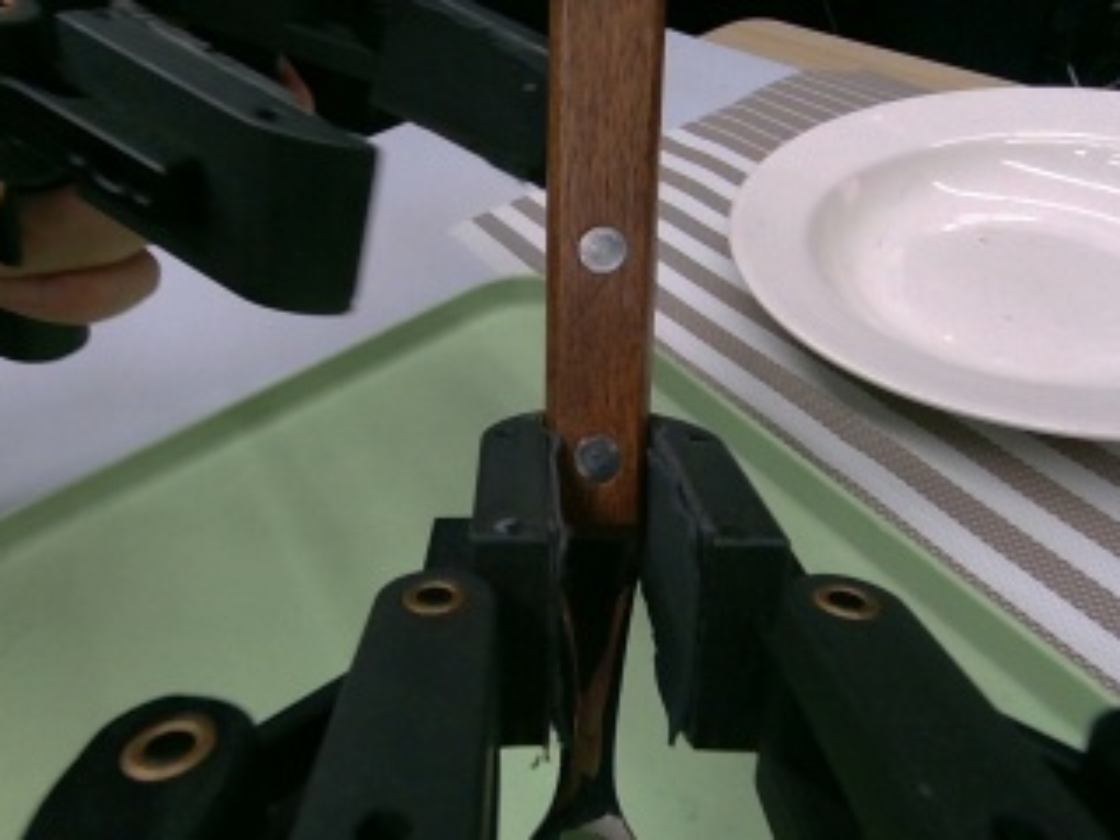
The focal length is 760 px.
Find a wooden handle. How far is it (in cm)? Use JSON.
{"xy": [607, 47], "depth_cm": 8.1}
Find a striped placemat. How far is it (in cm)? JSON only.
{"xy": [1100, 533], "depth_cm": 21.2}
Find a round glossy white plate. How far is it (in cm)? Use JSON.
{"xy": [999, 239], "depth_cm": 30.0}
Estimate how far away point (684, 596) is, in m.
0.075
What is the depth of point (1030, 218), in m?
0.306
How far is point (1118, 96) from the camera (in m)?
0.312
